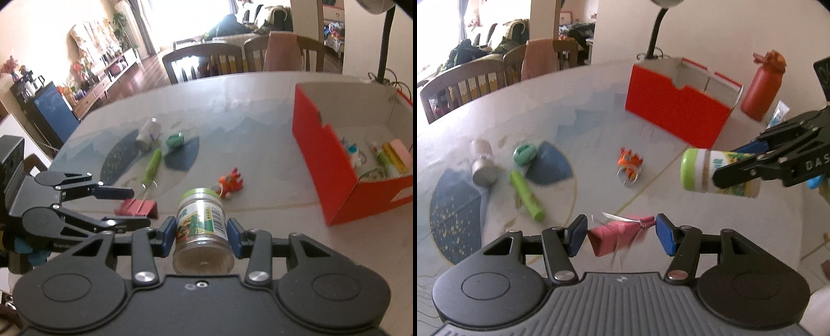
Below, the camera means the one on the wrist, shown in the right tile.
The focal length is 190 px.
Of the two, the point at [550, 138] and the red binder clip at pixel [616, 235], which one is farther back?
The point at [550, 138].
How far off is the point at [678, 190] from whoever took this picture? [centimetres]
27.5 cm.
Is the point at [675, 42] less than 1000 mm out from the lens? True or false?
True.
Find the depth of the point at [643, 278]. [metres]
0.057 m.
